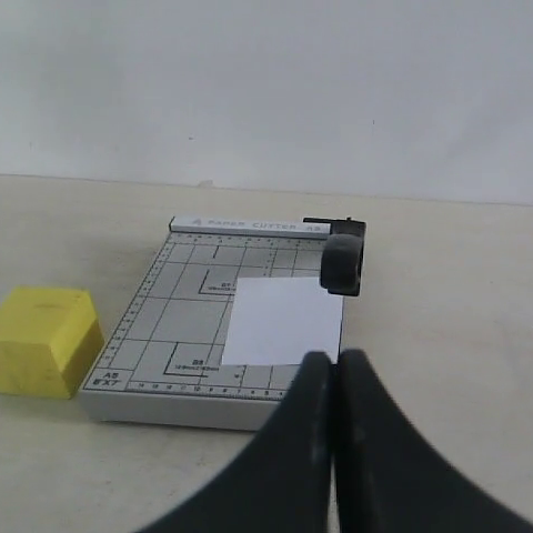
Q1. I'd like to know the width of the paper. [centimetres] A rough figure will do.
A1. About 9 centimeters

